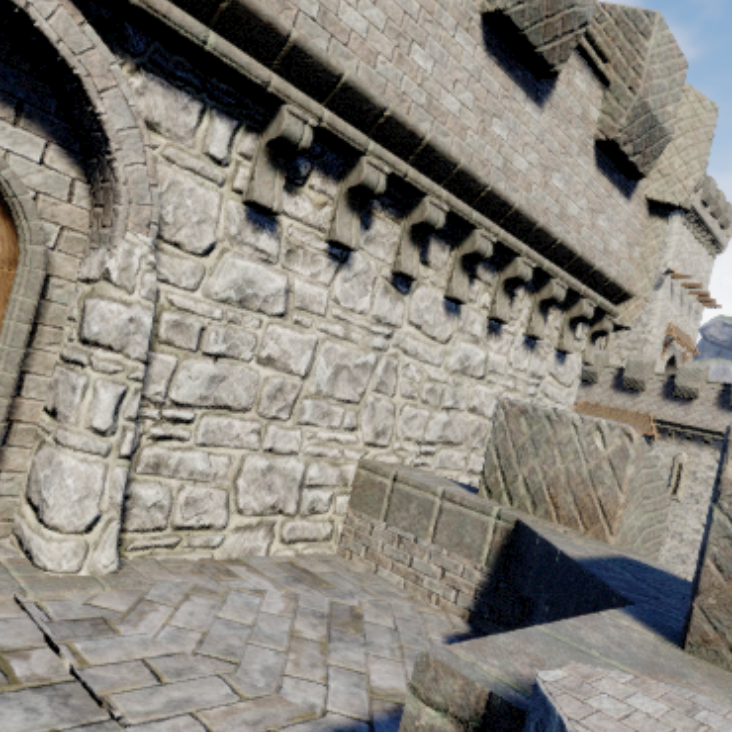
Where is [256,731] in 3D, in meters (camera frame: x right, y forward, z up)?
(-0.56, 3.21, -1.84)

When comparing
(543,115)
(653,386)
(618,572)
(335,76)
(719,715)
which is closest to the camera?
(719,715)

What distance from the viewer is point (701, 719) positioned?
1.53 meters

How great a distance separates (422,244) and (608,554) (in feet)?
12.6

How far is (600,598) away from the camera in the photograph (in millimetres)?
3765

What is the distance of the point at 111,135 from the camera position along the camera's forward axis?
4328 millimetres

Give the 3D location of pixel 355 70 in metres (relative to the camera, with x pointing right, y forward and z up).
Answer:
(-0.10, 5.54, 2.61)

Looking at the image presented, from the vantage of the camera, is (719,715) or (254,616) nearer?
(719,715)

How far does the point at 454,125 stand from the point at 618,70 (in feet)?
12.1

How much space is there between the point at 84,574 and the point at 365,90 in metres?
4.55

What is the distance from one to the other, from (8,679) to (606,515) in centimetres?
441

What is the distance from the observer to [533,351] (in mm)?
9285

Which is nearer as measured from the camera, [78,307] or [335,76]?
[78,307]

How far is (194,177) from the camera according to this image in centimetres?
500

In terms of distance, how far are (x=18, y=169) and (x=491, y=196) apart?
4897mm

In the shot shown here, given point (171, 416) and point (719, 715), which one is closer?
point (719, 715)

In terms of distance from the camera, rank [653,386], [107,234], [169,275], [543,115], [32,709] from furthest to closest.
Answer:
[653,386], [543,115], [169,275], [107,234], [32,709]

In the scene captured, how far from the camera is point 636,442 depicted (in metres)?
5.35

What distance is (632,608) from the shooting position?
3.19 m

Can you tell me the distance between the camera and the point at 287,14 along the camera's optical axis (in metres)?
4.95

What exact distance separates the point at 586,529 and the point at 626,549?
0.33 m

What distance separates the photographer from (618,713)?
1.44 meters

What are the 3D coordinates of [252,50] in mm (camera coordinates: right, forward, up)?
(-899, 4900, 2479)
